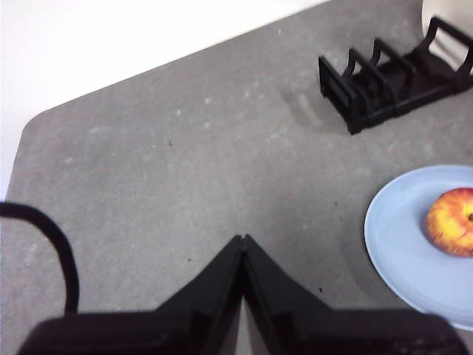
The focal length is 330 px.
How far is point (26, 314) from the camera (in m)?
0.49
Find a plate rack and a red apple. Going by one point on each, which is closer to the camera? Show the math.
Plate rack: at (384, 82), depth: about 47.7 cm
Red apple: at (451, 221), depth: about 35.4 cm
Depths: 35.4 < 47.7
Closer: red apple
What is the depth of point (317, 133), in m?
0.55
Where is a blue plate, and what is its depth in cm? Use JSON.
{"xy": [403, 244], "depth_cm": 40.1}
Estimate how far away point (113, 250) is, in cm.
51.6
